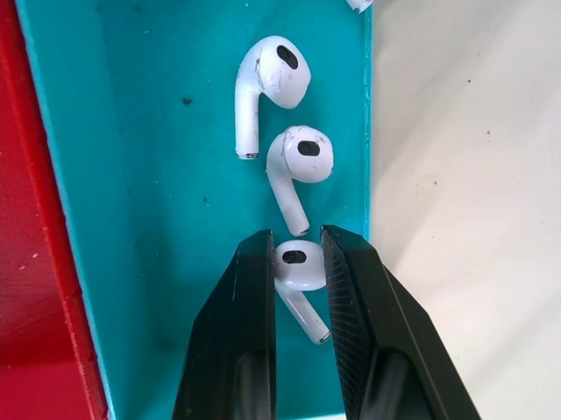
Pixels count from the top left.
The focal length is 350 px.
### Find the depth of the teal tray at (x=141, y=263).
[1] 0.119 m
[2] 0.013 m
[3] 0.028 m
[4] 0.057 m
[1] 0.119 m

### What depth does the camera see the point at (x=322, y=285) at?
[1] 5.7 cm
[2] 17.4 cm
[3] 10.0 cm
[3] 10.0 cm

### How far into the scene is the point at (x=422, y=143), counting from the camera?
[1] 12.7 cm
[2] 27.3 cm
[1] 12.7 cm

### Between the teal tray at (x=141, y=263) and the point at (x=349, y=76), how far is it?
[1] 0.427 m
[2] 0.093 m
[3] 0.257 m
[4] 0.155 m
[2] 0.093 m

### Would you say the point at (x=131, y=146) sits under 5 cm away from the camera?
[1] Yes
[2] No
[2] No

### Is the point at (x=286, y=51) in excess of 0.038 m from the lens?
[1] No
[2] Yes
[2] Yes

